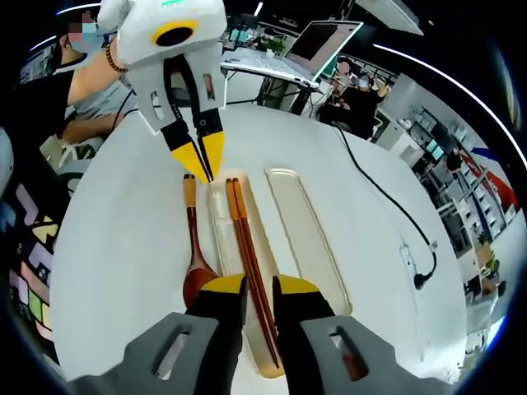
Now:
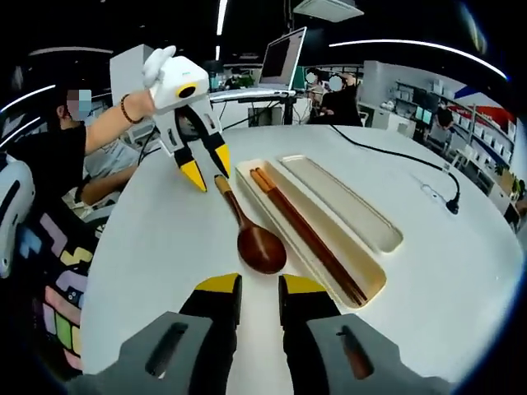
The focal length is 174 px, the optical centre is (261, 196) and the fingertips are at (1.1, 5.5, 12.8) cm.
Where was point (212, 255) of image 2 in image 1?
[157, 287]
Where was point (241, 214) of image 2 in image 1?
[196, 245]
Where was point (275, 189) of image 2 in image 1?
[243, 219]
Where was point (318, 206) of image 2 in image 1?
[274, 258]
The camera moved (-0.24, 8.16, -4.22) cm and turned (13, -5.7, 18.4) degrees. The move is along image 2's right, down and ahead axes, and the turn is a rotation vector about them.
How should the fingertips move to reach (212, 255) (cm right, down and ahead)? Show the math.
Same point in image 1: (157, 287)
Lens distortion: too large to triangulate
Depth by eye ≈ 15.5 cm
Right of the camera ≈ -4.7 cm
Down from the camera ≈ 5.6 cm
Offset = (right, down, depth) - fingertips = (-4.7, 5.6, 15.5) - (1.1, 5.5, 12.8) = (-5.8, 0.1, 2.7) cm
Between the fingers? no
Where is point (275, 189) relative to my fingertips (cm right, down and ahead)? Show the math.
Same point in image 1: (243, 219)
Lens distortion: small
Without the rotation = (243, 219) rotated by (-13, 5.7, -18.4) degrees = (275, 262)
Disparity in y = 262 - 189 = 73 px
Pixels from centre = 262 - 196 = 66 px
Depth = (focal length · move down - pixels from centre · move ahead) / disparity = (174 · 8.16 - 66 · (-4.22)) / 73 = (1419.84 - (-278.52)) / 73 = 1698.36 / 73 = 23.3 cm
Right of the camera = (x - centre x) · depth / focal length = (275 - 261) · 23.3 / 174 = 1.9 cm
Down from the camera = (y - centre y) · depth / focal length = (189 - 196) · 23.3 / 174 = -0.9 cm
Offset = (right, down, depth) - fingertips = (1.9, -0.9, 23.3) - (1.1, 5.5, 12.8) = (0.8, -6.4, 10.5) cm
Between the fingers? no
